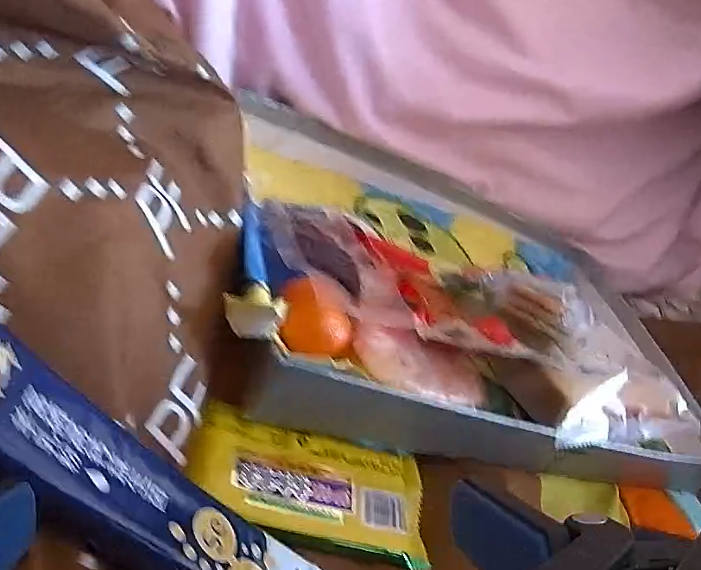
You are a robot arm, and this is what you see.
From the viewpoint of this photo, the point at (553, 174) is 53 cm away.
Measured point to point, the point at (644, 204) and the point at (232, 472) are 51 cm apart.
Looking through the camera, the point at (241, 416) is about 25 cm away.
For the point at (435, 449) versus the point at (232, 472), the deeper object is the point at (435, 449).
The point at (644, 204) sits 59 cm from the camera.
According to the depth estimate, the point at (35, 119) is 19 cm from the camera.
